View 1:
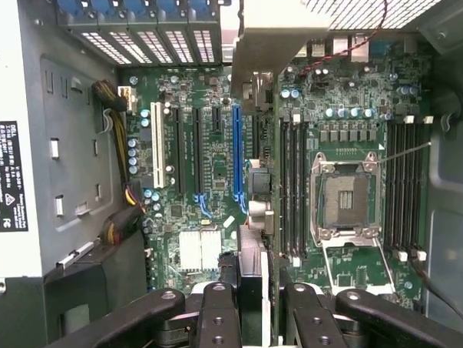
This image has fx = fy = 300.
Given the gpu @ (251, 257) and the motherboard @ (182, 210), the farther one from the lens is the motherboard.
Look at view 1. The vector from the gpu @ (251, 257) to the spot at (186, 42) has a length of 19 cm.
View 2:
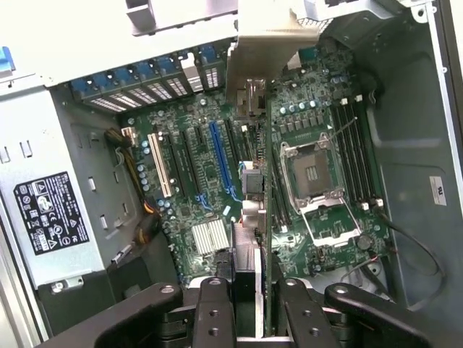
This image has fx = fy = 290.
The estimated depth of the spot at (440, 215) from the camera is 29 cm.
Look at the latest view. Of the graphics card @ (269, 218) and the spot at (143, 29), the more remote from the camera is the spot at (143, 29).
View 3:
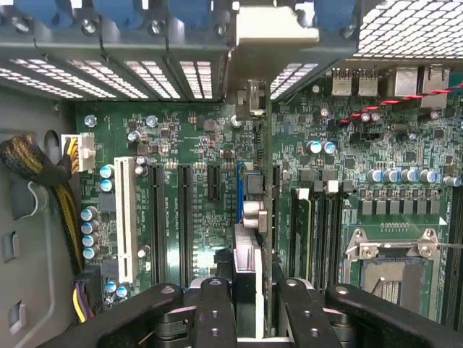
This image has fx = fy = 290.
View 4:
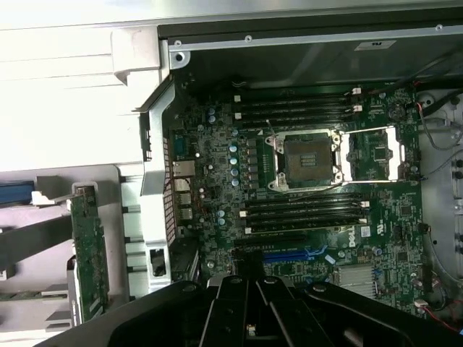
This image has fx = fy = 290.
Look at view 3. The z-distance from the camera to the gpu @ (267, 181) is 12 cm.
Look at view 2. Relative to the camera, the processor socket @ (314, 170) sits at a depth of 39 cm.
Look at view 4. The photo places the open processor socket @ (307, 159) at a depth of 35 cm.
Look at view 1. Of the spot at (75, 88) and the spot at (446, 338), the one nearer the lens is the spot at (446, 338).
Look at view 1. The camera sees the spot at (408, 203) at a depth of 32 cm.
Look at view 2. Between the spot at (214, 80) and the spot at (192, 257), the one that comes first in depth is the spot at (214, 80).
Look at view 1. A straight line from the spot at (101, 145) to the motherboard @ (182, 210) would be 10 cm long.
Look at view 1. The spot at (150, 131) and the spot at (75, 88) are 9 cm apart.
